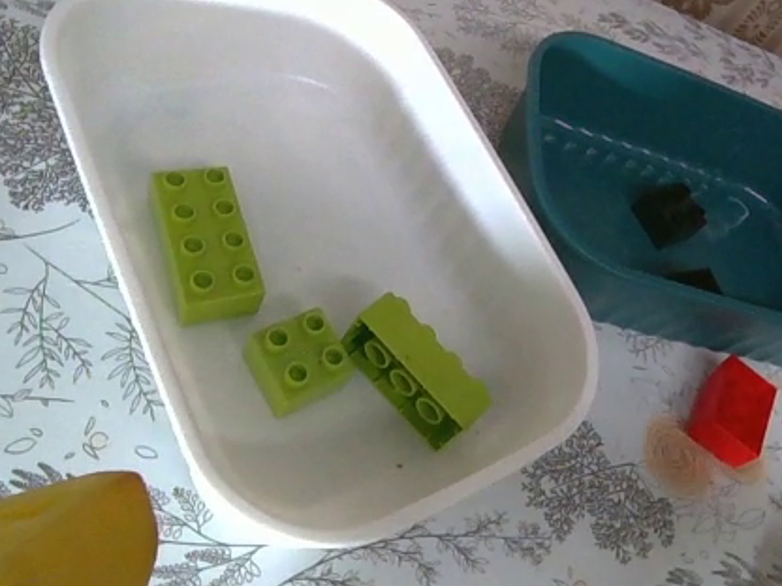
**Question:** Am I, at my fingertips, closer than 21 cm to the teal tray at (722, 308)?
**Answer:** No

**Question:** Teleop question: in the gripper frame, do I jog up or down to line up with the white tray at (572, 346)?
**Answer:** You'd move down.

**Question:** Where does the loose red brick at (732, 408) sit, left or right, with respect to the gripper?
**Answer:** From what I can see, right.

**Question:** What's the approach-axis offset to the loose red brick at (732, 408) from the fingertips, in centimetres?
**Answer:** That'd be 22.9 cm.

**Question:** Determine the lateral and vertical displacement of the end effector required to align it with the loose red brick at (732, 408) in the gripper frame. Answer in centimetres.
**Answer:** Shift 11.5 cm right and 17.2 cm down.

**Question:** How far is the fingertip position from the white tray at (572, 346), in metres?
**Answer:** About 0.213 m.

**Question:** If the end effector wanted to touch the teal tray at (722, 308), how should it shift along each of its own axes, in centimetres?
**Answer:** You'd move 10.2 cm right, 11.3 cm down and 23.0 cm forward.

